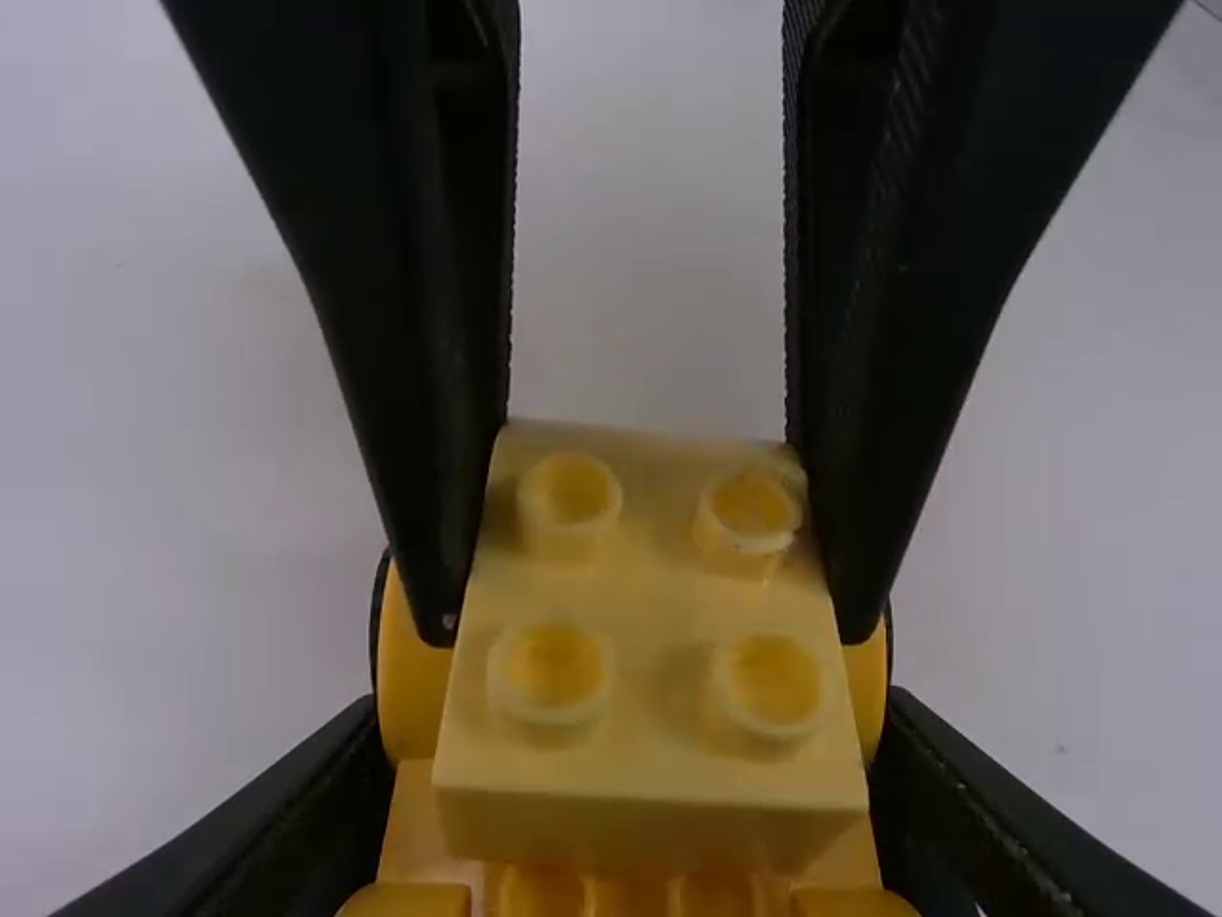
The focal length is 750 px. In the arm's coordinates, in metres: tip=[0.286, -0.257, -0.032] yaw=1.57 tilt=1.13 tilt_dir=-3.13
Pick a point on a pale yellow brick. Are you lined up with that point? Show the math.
Pale yellow brick: at (646, 763)
Where the gripper would land if lowered straight down: (631, 736)
Offset right in the picture ≈ 0.002 m
Offset up in the picture ≈ -0.014 m
Picture right, in the arm's axes = (cos(yaw), sin(yaw)) = (cos(1.57), sin(1.57)) = (0.001, 1.000)
Picture up, in the arm's axes = (-sin(yaw), cos(yaw)) = (-1.000, 0.001)
Move = offset right × picture right + offset up × picture up = 0.002 × (0.001, 1.000) + (-0.014) × (-1.000, 0.001) = (0.014, 0.002) m
Target = tip + move = (0.286, -0.257) + (0.014, 0.002) = (0.300, -0.255) m
Length of the move = √(0.014² + 0.002²) = 0.014 m
Lined up (within 0.02 m)? 0.014 < 0.02, so yes
